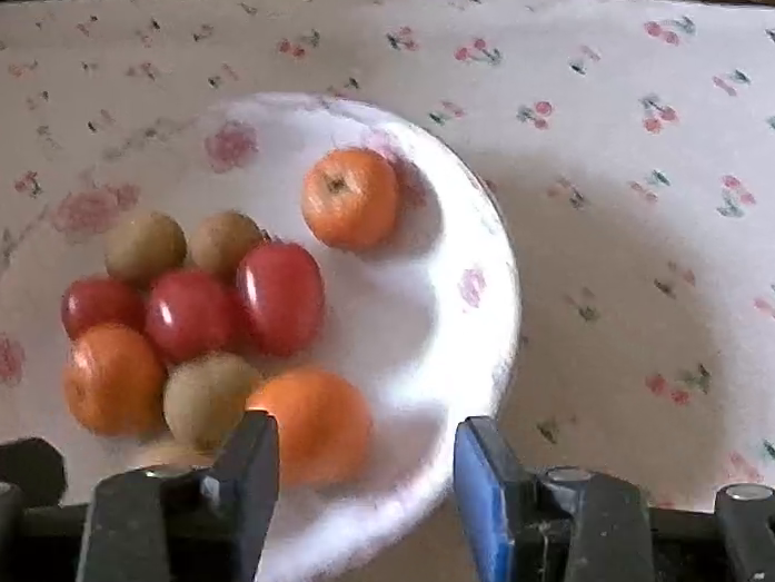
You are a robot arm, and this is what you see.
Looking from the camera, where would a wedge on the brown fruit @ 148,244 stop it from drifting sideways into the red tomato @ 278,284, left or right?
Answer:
right
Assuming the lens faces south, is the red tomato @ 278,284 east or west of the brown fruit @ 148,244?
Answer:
west
